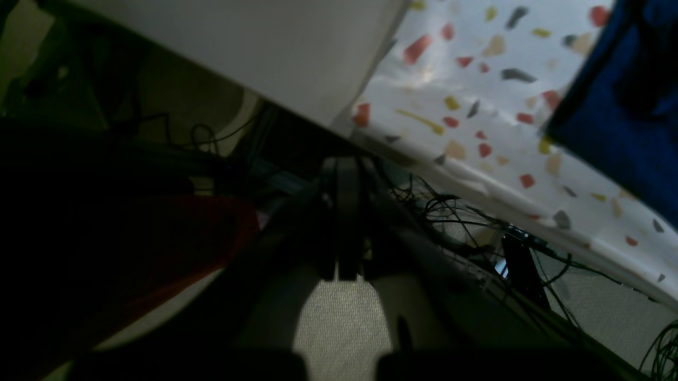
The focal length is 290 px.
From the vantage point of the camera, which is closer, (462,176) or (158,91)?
(462,176)

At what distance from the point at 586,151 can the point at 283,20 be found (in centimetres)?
20.4

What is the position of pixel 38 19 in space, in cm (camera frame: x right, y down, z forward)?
(-117.3, -66.9, 107.3)

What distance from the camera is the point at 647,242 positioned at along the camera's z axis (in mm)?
155

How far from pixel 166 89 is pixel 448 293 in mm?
1252

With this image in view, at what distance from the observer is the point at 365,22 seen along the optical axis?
0.184 metres

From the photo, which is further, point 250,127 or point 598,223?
point 250,127

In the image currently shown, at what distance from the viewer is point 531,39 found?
17.2cm

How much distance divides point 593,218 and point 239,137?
1002mm

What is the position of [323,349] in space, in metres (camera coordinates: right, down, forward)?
(-0.072, 0.555, 1.021)

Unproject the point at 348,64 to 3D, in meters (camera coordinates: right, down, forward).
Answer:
(0.003, -0.083, 0.186)

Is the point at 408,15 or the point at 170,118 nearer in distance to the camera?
the point at 408,15

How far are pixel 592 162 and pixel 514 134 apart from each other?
0.156 ft

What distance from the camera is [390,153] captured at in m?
0.171

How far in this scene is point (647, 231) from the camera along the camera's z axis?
160 millimetres

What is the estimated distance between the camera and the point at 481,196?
0.160m

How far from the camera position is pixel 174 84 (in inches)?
40.90

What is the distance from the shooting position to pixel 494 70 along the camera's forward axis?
6.83 inches

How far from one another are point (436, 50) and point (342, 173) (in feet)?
0.381

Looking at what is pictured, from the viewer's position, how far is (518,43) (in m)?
0.172
